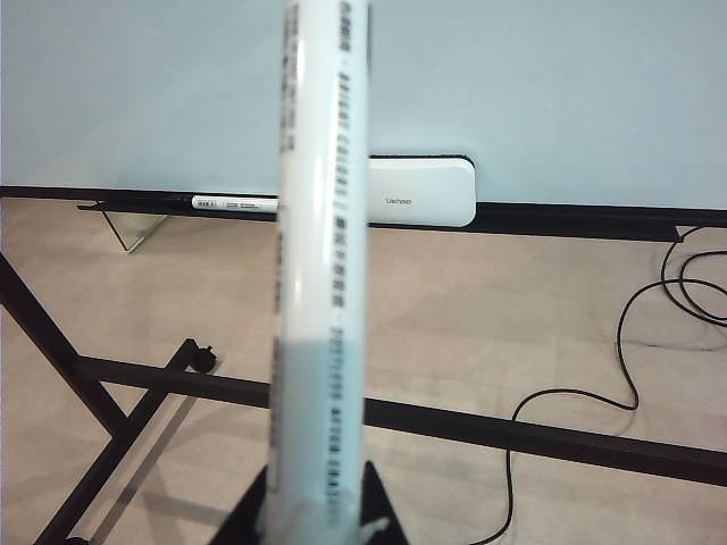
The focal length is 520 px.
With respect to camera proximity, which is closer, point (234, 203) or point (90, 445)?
point (234, 203)

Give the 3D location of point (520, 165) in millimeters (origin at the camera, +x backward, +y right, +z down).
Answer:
(-424, 123, -86)

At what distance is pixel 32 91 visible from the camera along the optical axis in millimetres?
543

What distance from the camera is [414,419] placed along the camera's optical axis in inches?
27.75

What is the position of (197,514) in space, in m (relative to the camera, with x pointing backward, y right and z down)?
(-1.011, -0.337, 0.476)

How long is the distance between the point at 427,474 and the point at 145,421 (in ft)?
2.031

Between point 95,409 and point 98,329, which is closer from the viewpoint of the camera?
point 95,409

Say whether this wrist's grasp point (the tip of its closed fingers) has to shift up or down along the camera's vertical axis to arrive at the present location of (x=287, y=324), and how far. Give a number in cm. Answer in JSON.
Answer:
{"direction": "up", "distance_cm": 2.9}

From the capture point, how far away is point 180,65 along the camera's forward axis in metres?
0.465

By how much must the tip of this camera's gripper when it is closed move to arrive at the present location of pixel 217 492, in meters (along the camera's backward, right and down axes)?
(-0.945, -0.297, 0.407)

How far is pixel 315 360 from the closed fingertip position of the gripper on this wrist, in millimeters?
28

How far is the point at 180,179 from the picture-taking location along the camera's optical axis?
55.9 cm

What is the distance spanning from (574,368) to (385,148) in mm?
847

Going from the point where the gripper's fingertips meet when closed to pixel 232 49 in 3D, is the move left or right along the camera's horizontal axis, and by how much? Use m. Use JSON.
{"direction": "left", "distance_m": 0.107}

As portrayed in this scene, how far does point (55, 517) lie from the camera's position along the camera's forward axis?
3.197ft

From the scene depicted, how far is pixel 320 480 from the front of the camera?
7.8 cm

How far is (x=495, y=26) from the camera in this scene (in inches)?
14.29

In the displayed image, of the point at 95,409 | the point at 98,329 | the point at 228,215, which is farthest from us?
the point at 98,329

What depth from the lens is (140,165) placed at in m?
0.564

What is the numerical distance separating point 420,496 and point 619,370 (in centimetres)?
49.4

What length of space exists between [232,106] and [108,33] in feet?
0.413

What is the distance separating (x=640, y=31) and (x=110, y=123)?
19.17 inches

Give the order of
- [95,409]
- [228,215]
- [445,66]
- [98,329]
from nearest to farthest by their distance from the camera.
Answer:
[445,66] < [228,215] < [95,409] < [98,329]

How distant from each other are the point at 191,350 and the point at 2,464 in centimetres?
49.0

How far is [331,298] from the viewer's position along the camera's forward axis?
81 millimetres

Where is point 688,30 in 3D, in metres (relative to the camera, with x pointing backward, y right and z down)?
(-0.328, 0.203, -0.153)

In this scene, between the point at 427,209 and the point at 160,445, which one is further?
the point at 160,445
